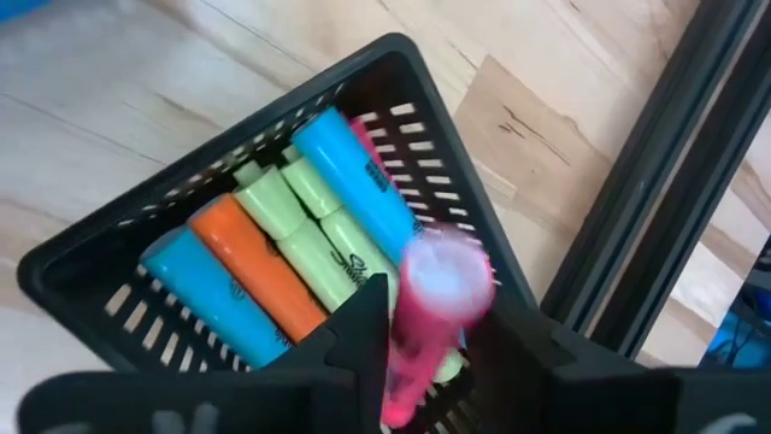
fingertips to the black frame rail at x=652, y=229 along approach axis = 13.1 cm
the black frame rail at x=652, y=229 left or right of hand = right
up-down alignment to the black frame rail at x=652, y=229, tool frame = down by 3.6 cm
